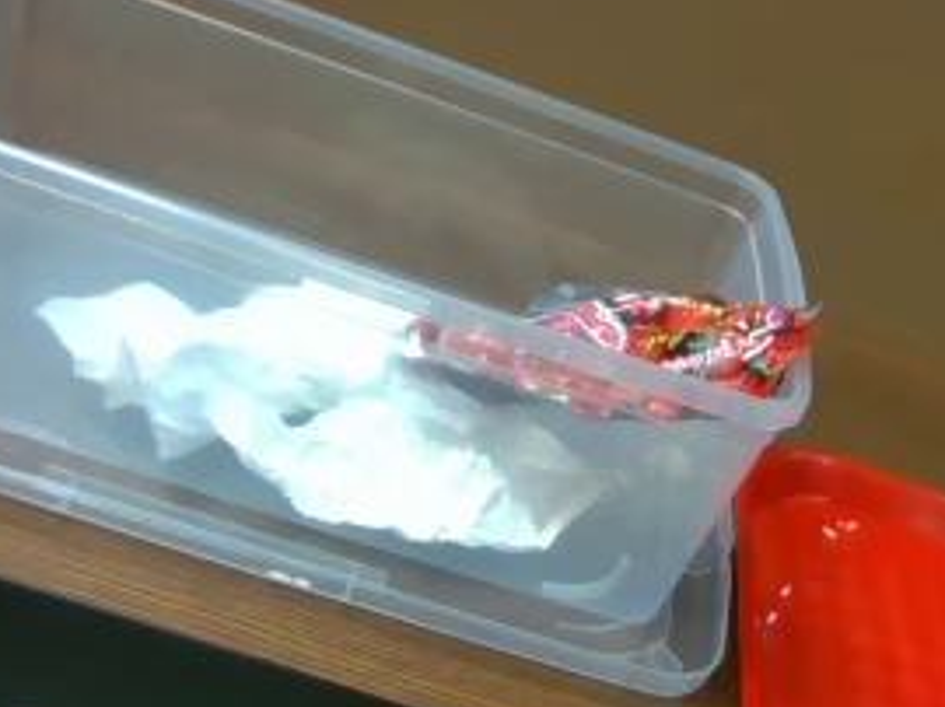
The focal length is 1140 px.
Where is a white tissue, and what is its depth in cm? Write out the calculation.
Position in the image: (271, 376)
Edge pixels: (79, 298), (578, 510)
Apparent size = √((578 − 79)² + (510 − 298)²) = 542 px
True size ≈ 15.0 cm
Depth = focal length × true size / apparent size = 1140 × 15.0 / 542 = 31.5 cm
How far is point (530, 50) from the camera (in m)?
0.57
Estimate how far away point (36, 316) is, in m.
0.31
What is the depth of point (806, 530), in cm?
44.9
